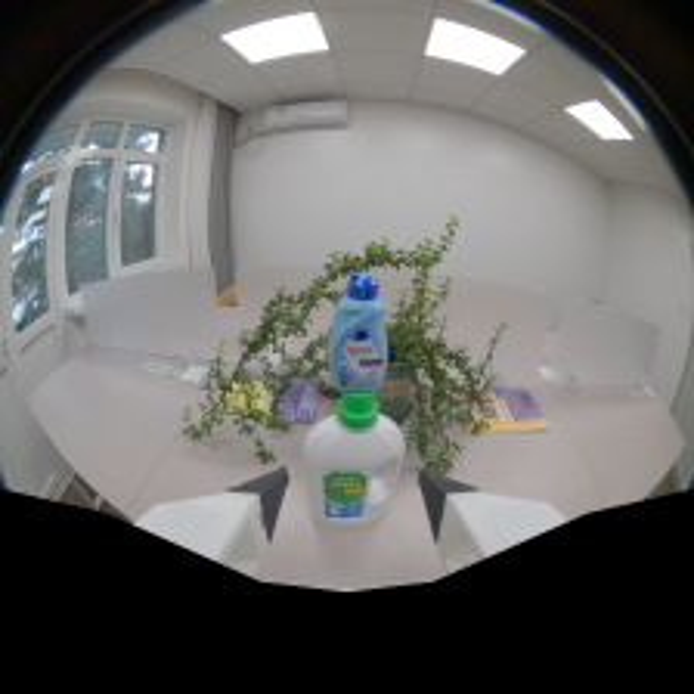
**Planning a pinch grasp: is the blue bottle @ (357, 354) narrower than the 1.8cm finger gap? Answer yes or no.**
no

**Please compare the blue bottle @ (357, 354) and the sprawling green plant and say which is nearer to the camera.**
the blue bottle

